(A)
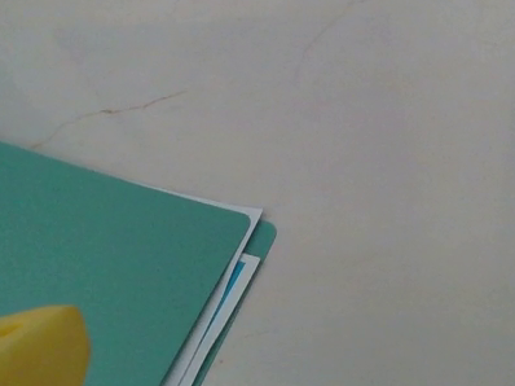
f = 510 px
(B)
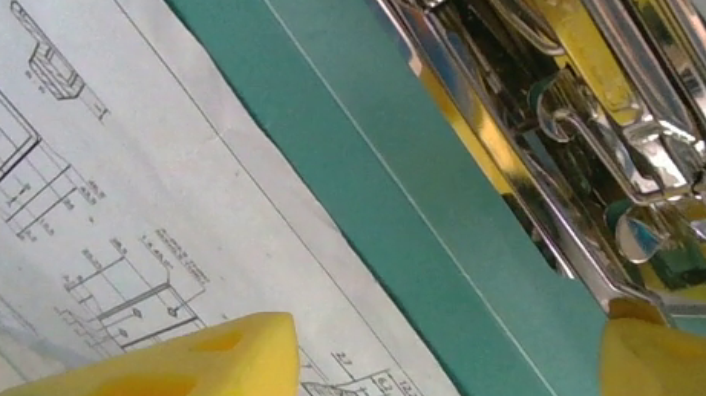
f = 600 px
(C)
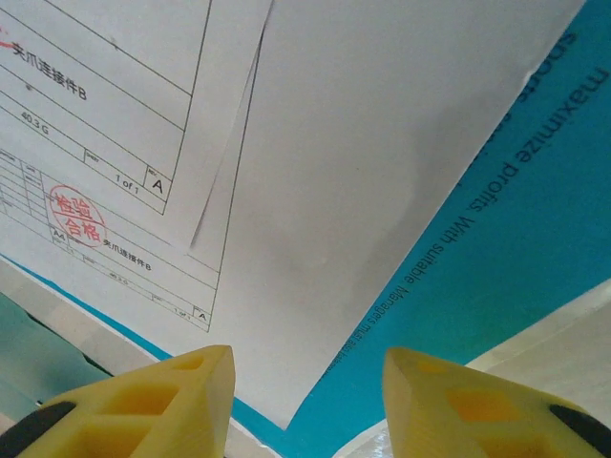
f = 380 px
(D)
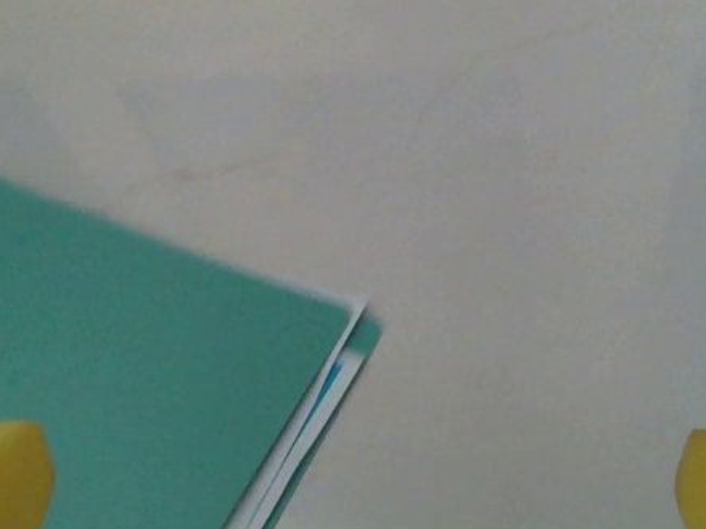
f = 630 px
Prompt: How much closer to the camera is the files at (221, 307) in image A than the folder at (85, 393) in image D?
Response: 0.032 m

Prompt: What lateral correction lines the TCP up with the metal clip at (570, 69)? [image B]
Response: 0.015 m to the right

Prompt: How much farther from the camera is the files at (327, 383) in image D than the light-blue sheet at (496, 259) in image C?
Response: 0.112 m

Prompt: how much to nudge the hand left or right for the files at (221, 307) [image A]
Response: 0.042 m to the left

